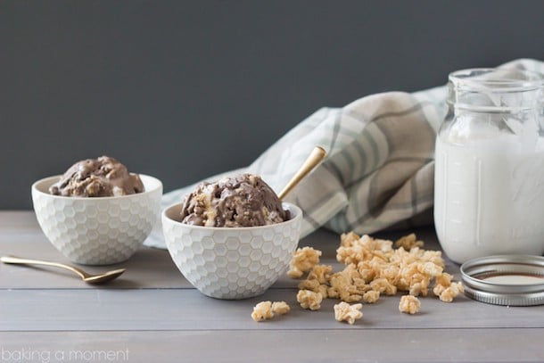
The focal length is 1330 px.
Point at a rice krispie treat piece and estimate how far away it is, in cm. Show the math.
Position in the image: (269, 309)
Edge pixels: (251, 314), (288, 306)
Size in pixels = √((288 - 251)² + (314 - 306)²) = 38 px
Real size ≈ 2.7 cm
Distance = focal length × real size / size in pixels = 1330 × 2.7 / 38 = 94.5 cm
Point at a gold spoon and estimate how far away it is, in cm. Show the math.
Position in the image: (304, 169)
Edge pixels: (279, 198), (323, 148)
Size in pixels = √((323 - 279)² + (198 - 148)²) = 67 px
Real size ≈ 5.4 cm
Distance = focal length × real size / size in pixels = 1330 × 5.4 / 67 = 107.2 cm
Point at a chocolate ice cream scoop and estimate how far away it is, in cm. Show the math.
Position in the image: (234, 203)
Edge pixels: (183, 205), (281, 202)
Size in pixels = √((281 - 183)² + (205 - 202)²) = 98 px
Real size ≈ 7.3 cm
Distance = focal length × real size / size in pixels = 1330 × 7.3 / 98 = 99.1 cm
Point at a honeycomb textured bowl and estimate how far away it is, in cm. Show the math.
Position in the image: (231, 253)
Edge pixels: (170, 253), (292, 253)
Size in pixels = 292 - 170 = 122 px
Real size ≈ 8.9 cm
Distance = focal length × real size / size in pixels = 1330 × 8.9 / 122 = 97.0 cm
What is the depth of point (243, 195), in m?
0.99
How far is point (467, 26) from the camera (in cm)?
136.6
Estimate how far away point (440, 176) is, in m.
1.09
